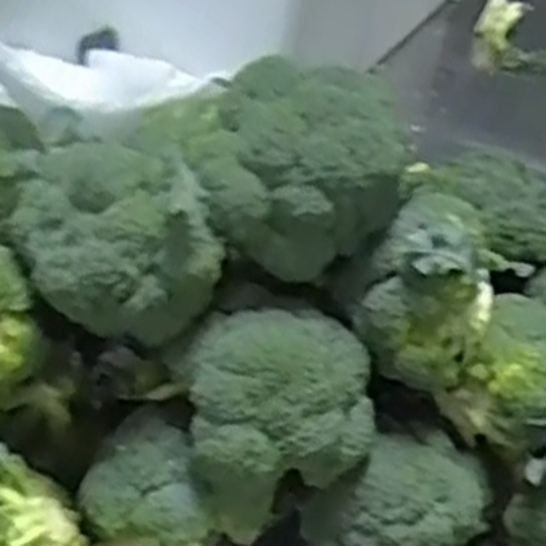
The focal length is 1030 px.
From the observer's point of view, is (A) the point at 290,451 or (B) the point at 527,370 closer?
(A) the point at 290,451

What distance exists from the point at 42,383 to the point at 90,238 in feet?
0.502

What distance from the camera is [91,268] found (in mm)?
568

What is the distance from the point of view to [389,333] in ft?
2.068

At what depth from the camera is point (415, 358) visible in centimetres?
64.1

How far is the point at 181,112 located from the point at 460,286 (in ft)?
0.775

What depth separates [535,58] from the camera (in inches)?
49.15

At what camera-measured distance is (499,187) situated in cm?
74.4

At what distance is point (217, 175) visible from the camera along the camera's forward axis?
0.590m

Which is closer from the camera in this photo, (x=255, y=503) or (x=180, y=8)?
(x=255, y=503)

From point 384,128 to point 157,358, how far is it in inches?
7.66

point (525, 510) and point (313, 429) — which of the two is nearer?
point (313, 429)

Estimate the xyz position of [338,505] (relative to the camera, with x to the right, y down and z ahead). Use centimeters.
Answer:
(4.1, 14.5, 64.9)

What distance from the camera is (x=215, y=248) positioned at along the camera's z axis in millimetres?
582

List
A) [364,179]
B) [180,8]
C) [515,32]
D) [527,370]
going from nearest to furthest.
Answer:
1. [364,179]
2. [527,370]
3. [180,8]
4. [515,32]

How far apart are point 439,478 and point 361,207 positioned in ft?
0.613

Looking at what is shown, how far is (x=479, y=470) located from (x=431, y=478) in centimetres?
5.2

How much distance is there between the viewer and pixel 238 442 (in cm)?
59.7

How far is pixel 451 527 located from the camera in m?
0.668

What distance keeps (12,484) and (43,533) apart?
1.45 inches

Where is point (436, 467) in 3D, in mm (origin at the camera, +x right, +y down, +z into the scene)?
(103, 124, 666)

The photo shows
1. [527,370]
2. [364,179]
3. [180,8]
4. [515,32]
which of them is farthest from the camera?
[515,32]

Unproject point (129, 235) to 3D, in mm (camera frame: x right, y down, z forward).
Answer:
(-79, -21, 566)
